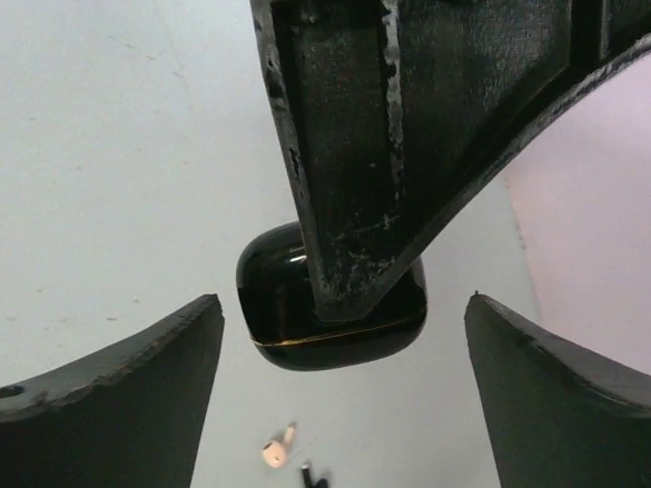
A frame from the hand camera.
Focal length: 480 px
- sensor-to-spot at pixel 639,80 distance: 48.8 cm
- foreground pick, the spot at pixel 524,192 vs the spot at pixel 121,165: The spot at pixel 121,165
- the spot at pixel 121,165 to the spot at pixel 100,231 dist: 4.6 cm
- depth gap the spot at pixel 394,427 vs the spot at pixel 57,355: 14.4 cm
